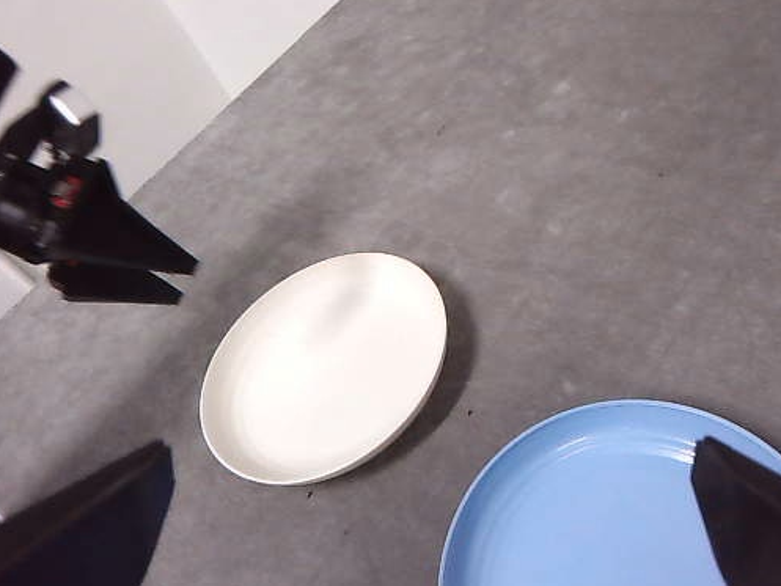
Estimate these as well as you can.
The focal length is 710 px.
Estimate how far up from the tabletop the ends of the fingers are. 287 millimetres
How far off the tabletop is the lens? 393 millimetres
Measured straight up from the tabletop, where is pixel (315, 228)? 0 millimetres
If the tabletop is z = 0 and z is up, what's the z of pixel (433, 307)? 19 millimetres
